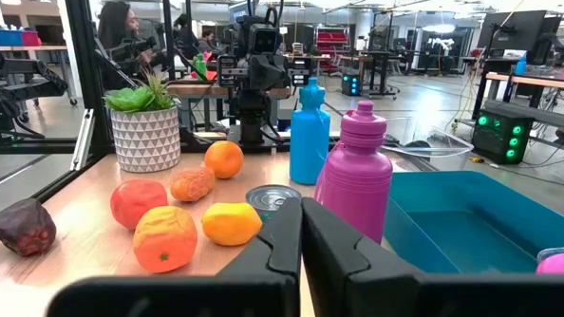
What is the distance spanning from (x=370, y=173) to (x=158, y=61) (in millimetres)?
2021

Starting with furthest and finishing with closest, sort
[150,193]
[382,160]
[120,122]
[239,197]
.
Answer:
[120,122], [239,197], [150,193], [382,160]

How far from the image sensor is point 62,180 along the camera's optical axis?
575 mm

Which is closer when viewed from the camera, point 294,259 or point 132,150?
point 294,259

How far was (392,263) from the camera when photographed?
62mm

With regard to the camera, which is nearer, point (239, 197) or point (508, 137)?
point (239, 197)

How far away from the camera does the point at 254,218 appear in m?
0.403

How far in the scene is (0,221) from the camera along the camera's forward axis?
358mm

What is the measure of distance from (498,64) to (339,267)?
427.5 cm

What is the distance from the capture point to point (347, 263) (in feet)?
0.206

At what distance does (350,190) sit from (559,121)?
3463 mm

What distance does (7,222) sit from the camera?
35.6 cm

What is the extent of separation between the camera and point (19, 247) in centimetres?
35.7

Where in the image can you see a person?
[122, 27]

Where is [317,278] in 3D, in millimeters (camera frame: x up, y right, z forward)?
(-32, 9, 83)

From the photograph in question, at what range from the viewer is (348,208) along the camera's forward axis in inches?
13.00

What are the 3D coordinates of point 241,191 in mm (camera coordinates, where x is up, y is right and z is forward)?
(-60, -74, 561)

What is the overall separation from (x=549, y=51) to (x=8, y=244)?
453.8cm
